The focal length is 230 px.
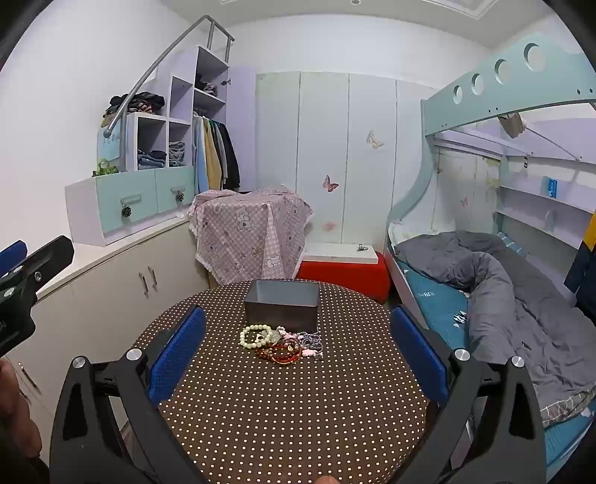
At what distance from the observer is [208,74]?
1.490 m

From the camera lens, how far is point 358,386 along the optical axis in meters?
0.300

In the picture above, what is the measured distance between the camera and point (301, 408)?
0.268m

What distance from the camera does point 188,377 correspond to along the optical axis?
0.987 ft

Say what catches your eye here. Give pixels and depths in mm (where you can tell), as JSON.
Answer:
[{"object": "open rectangular grey box", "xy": [282, 305], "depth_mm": 418}, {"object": "pink checked bear-print cloth", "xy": [246, 231], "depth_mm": 1215}, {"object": "smooth cream bead bracelet", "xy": [255, 335]}, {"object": "long pale cabinet", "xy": [123, 268], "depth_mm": 723}, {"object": "mint bunk bed", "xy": [484, 97]}, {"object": "white lid", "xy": [338, 252], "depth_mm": 1729}]

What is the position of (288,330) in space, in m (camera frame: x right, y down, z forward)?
(-0.016, 0.173, 0.435)

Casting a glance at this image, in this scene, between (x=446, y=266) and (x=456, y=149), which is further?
(x=456, y=149)

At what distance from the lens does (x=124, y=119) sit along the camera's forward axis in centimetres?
72.2

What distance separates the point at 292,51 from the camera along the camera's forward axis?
146.4cm

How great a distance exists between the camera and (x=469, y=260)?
96.6cm

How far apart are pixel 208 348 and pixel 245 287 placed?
245 millimetres

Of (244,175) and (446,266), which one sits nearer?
(446,266)

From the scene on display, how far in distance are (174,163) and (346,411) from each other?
1418 mm

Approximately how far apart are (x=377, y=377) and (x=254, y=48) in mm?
2335

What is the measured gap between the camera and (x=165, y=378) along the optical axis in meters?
0.067

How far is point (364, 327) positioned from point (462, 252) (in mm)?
1192

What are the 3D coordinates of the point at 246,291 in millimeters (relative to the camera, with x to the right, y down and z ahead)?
(-133, 127, 587)

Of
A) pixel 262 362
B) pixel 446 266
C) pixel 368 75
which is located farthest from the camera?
pixel 368 75
